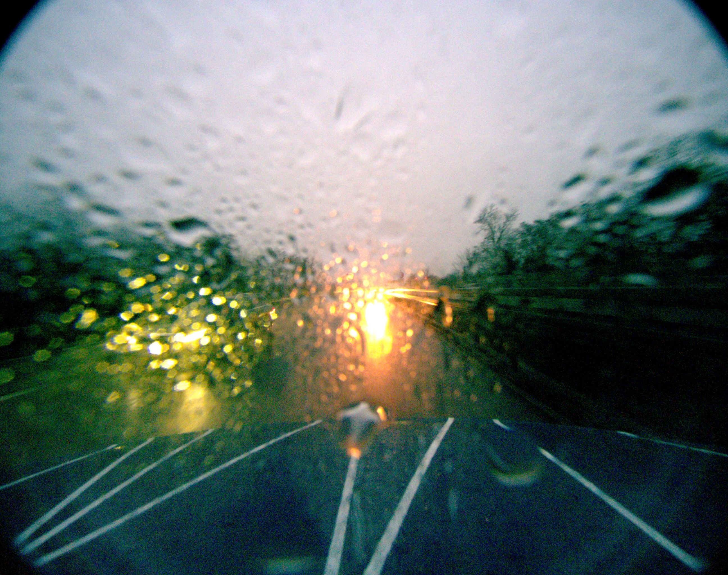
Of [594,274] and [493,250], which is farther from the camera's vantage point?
[493,250]

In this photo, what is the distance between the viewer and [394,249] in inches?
1157

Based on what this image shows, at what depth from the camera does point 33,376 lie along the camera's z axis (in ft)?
18.4

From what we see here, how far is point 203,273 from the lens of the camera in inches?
898

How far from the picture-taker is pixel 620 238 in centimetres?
2329

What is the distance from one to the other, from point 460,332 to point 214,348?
710cm

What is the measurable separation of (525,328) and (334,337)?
5673mm

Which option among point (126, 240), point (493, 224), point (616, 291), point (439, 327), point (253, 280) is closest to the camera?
point (439, 327)

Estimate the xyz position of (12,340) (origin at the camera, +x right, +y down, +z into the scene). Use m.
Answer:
(-9.72, 1.38, 7.04)

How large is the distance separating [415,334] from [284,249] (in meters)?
37.4

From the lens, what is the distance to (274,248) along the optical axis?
35.7 metres

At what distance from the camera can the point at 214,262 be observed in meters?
22.6

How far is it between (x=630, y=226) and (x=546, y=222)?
9.41 m

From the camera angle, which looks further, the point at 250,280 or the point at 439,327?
the point at 250,280

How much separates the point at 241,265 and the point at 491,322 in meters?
26.1

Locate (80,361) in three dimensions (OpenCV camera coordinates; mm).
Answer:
(-7558, 1877, 6784)

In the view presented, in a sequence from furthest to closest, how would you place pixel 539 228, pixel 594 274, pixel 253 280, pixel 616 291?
pixel 539 228 → pixel 253 280 → pixel 594 274 → pixel 616 291

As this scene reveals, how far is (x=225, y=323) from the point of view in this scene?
6.33 metres

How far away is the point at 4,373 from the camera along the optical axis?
581cm

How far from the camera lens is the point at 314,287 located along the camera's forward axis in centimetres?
6131

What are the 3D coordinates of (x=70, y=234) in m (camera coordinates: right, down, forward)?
(-13.65, -2.60, 11.84)

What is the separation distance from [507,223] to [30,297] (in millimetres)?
53603

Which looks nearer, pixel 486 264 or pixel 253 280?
pixel 253 280
